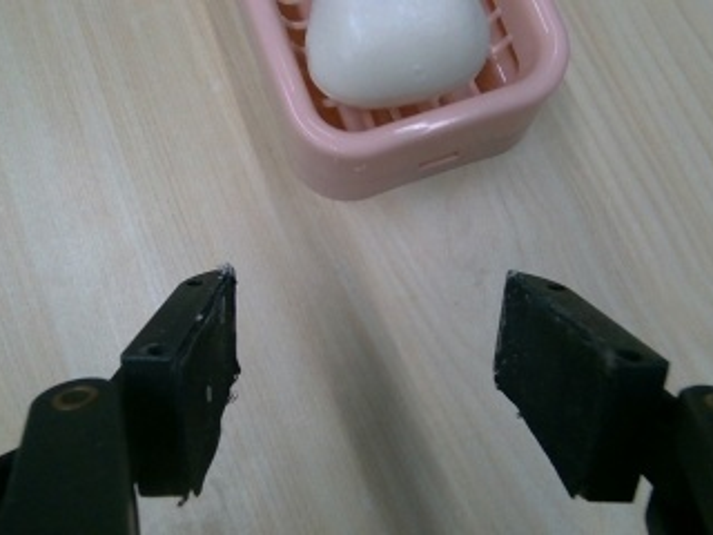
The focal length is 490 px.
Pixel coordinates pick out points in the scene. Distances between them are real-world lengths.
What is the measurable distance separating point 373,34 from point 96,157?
0.339ft

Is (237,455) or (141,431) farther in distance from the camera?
(237,455)

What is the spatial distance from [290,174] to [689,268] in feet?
0.45

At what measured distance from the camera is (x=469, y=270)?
0.538ft

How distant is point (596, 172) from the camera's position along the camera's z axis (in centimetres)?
17.2

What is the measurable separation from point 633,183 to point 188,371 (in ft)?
0.54

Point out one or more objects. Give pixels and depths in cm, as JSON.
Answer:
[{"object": "soap", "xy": [399, 45], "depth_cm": 12.6}, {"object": "dish", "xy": [428, 125], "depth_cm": 13.7}]

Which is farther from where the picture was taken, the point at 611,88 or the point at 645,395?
the point at 611,88

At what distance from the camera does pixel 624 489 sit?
0.244ft

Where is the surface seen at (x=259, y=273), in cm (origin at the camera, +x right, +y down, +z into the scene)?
(-3.2, 0.2, 15.8)

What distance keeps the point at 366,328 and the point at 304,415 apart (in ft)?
0.11

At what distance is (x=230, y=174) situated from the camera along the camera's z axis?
16.3 cm

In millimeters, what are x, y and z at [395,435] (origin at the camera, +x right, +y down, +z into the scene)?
(12, 53, 154)

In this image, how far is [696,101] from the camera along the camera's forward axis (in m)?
0.18

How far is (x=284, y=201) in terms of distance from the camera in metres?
0.16

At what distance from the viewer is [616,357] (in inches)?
2.75

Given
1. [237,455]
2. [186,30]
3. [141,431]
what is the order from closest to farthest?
1. [141,431]
2. [237,455]
3. [186,30]

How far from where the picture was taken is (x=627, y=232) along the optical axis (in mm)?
170
